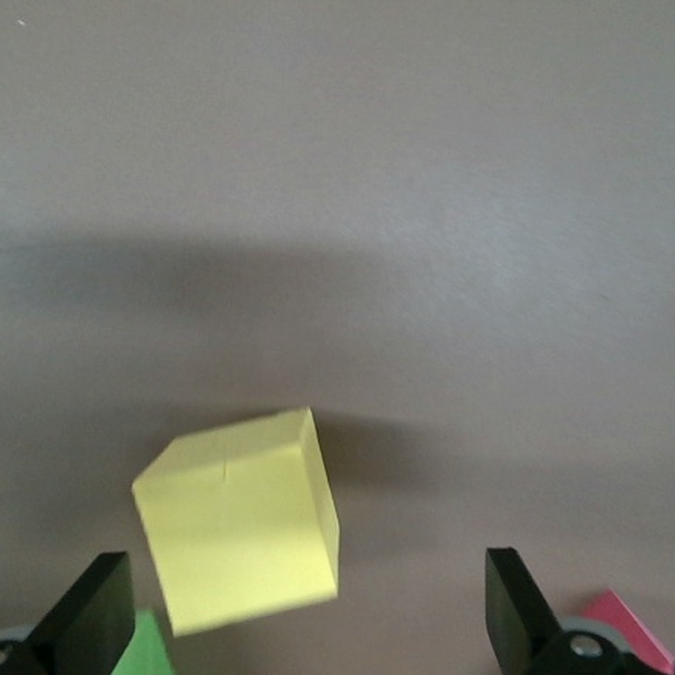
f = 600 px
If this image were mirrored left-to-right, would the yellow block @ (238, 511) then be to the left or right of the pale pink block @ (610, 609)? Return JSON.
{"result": "right"}
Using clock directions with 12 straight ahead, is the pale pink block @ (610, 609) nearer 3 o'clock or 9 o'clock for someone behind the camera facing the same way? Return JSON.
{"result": "3 o'clock"}
